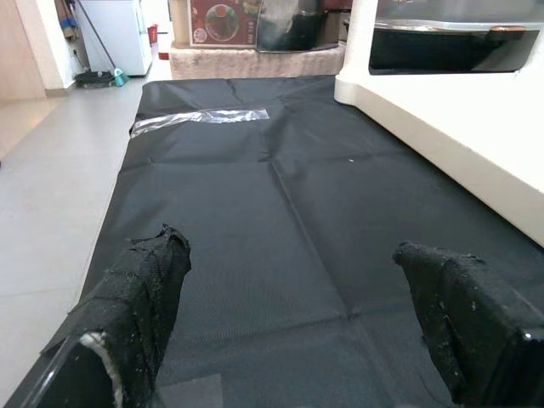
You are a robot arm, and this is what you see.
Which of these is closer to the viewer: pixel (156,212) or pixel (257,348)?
Pixel (257,348)
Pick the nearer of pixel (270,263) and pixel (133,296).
Pixel (133,296)
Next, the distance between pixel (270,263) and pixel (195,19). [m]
0.91 m
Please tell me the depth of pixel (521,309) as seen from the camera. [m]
0.06 m
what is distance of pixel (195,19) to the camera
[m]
0.94 m
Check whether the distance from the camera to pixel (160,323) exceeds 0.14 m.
No
